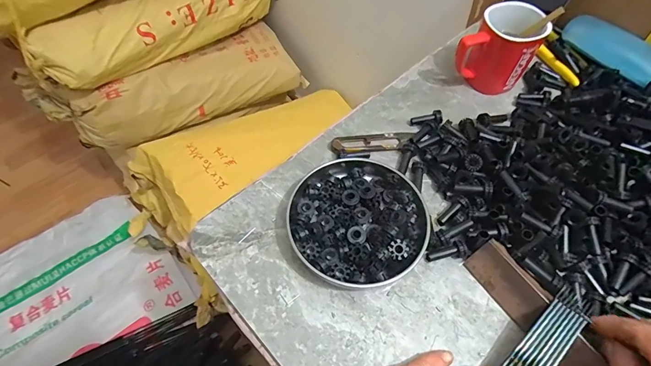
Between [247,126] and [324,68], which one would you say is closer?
[247,126]

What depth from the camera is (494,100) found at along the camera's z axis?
494 mm

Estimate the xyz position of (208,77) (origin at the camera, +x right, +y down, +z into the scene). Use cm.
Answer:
(-32.8, -29.8, 102.1)

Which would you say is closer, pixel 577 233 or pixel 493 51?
pixel 577 233

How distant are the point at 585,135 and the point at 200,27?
90.6 cm

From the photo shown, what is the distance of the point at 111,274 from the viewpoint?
4.006ft

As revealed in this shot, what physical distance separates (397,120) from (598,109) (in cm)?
23.8

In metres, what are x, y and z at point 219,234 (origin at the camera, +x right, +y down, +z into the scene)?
(-0.111, 0.055, 0.384)

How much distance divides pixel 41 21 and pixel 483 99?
0.904 metres

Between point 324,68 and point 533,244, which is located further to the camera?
point 324,68

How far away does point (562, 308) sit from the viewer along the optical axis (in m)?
0.316

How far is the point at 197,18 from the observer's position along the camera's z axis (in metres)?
0.939

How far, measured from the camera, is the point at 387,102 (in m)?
0.488

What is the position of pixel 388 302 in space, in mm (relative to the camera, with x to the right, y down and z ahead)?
(61, 114, 348)

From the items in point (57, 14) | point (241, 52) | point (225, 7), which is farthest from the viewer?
point (241, 52)

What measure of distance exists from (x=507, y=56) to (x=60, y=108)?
1038mm

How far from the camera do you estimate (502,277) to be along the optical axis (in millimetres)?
348

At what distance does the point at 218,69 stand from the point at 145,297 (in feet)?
2.454

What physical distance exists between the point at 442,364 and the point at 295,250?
164 millimetres

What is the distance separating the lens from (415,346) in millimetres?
328

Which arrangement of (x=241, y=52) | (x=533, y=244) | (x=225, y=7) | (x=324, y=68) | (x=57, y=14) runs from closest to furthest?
1. (x=533, y=244)
2. (x=57, y=14)
3. (x=225, y=7)
4. (x=241, y=52)
5. (x=324, y=68)

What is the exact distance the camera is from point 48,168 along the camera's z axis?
147.4 cm

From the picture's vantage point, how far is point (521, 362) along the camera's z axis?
11.96 inches
